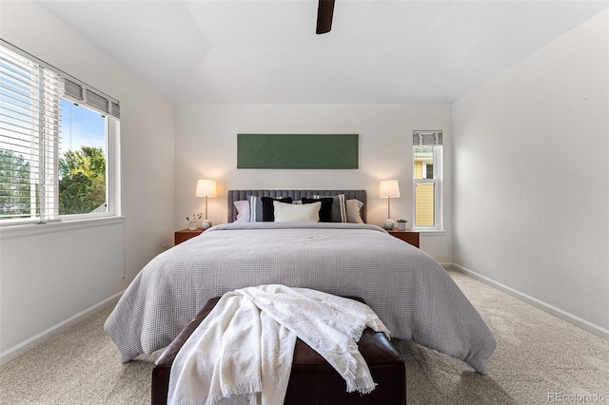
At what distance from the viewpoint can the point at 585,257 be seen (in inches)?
78.1

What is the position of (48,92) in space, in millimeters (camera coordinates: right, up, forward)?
(-1872, 802, 1886)

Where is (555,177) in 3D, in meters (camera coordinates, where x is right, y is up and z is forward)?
(2.14, 0.22, 2.21)

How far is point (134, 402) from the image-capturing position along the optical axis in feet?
4.08

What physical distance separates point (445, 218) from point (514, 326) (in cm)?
187

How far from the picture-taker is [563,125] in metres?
2.13

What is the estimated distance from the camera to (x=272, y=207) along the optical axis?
3.01 m

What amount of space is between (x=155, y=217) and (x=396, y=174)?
127 inches

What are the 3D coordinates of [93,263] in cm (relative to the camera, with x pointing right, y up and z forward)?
(-182, -53, 223)

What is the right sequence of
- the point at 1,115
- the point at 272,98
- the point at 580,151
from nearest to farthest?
the point at 1,115 < the point at 580,151 < the point at 272,98

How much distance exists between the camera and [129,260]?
8.83ft

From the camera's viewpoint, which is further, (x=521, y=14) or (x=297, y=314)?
(x=521, y=14)

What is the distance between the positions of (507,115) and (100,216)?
4163 millimetres

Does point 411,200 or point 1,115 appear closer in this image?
point 1,115

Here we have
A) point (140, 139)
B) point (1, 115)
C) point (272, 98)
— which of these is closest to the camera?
point (1, 115)

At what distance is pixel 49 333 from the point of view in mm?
1818

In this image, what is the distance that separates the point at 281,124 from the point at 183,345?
3.14 m

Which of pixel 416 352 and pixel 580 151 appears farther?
pixel 580 151

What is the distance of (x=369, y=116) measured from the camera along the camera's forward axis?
12.0 ft

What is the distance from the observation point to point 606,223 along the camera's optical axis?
1854mm

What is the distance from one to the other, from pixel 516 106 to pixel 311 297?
112 inches

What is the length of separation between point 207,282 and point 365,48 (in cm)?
275

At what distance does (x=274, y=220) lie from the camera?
9.61 ft
